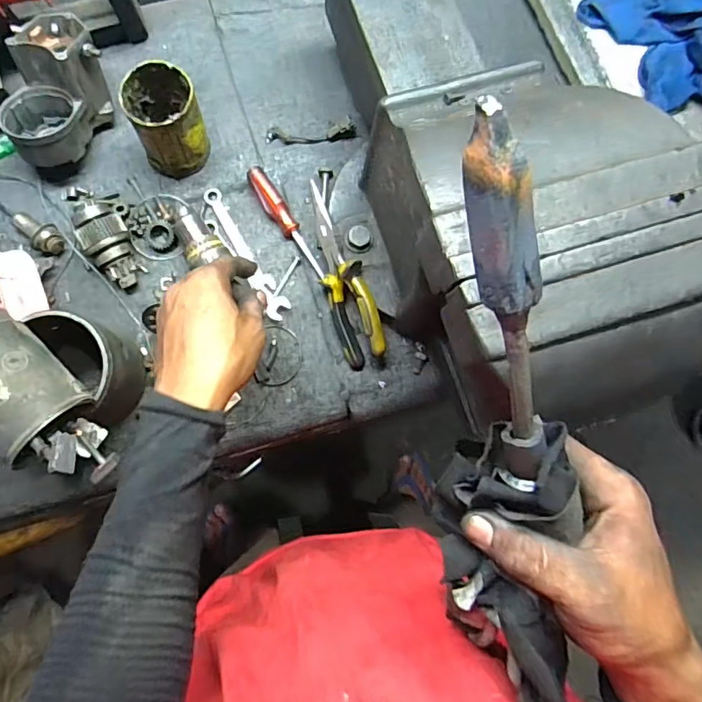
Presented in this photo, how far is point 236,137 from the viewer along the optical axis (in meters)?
0.60

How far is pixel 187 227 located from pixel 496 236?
42.0 centimetres

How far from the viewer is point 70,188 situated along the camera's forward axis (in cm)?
56.2

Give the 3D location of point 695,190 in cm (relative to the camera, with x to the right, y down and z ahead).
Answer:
(21.3, -10.5, 33.7)

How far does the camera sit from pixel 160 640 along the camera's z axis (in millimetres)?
315

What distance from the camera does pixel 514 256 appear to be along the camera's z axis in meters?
0.21

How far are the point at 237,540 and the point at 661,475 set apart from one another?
3.774 ft

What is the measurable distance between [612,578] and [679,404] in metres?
1.46

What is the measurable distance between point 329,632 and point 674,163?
390 millimetres

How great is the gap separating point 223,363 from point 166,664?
0.584 feet

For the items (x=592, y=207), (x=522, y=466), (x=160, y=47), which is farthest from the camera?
(x=160, y=47)

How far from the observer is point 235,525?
131.0cm

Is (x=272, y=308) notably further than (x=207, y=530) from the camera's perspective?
No

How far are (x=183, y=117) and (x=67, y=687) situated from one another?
461 millimetres

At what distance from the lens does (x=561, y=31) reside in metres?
0.65

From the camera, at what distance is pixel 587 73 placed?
2.097 feet

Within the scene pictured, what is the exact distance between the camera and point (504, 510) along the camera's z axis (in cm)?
28.7

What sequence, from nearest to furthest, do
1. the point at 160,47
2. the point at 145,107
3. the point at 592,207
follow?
the point at 592,207 → the point at 145,107 → the point at 160,47

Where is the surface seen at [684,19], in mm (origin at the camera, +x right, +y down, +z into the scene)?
(400, -411, 627)

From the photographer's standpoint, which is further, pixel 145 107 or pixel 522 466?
pixel 145 107

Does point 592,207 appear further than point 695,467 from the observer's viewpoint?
No

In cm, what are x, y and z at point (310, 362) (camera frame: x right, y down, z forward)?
(-5.0, 0.6, 57.1)

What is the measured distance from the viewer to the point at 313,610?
0.41 metres
